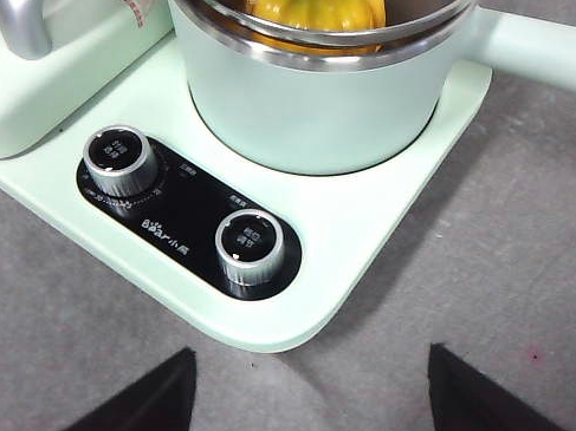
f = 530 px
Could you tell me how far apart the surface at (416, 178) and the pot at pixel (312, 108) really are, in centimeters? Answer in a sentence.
As the crow flies, the surface at (416, 178) to the pot at pixel (312, 108) is 8.3 centimeters.
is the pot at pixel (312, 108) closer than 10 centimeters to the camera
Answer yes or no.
No
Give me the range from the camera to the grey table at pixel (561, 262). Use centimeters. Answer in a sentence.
Along the camera's viewing axis, the grey table at pixel (561, 262) is 33.3 centimeters out.
